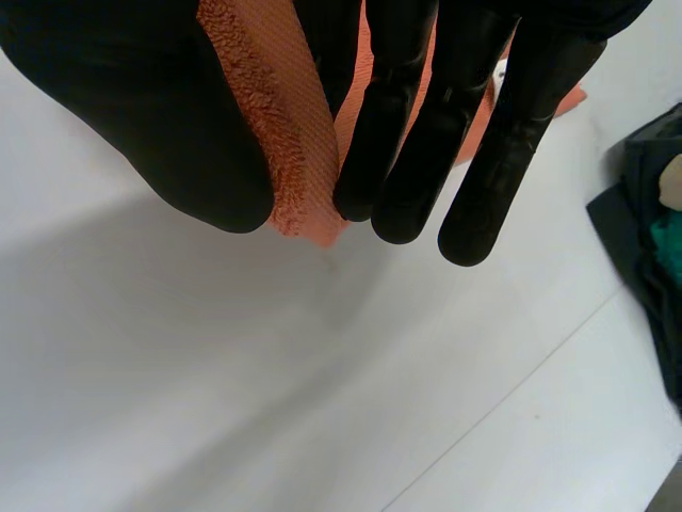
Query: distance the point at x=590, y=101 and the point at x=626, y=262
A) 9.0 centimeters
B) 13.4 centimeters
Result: B) 13.4 centimeters
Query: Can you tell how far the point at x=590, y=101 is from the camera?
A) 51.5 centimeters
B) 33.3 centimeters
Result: B) 33.3 centimeters
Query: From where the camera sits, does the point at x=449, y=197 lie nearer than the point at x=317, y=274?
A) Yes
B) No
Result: B) No
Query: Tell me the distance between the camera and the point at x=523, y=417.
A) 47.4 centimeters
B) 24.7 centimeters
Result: B) 24.7 centimeters
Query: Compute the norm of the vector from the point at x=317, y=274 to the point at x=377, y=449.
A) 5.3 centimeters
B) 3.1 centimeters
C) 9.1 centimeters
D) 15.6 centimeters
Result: C) 9.1 centimeters
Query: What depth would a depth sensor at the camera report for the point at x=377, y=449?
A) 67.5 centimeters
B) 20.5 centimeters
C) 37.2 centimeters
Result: B) 20.5 centimeters
